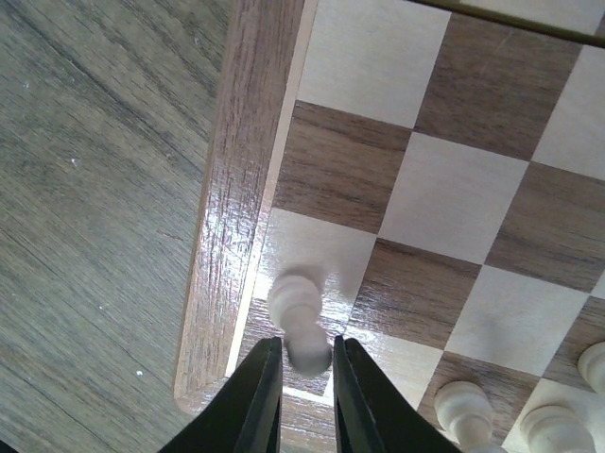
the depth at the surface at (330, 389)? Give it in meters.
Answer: It's 0.122 m away.
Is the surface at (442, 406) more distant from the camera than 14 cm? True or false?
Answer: False.
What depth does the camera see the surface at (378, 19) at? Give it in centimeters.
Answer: Roughly 8.7 cm from the viewpoint.
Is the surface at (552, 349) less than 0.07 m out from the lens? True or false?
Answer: False.
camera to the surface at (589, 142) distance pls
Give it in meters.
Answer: Its depth is about 0.089 m.
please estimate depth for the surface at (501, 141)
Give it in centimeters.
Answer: 9.2 cm from the camera.
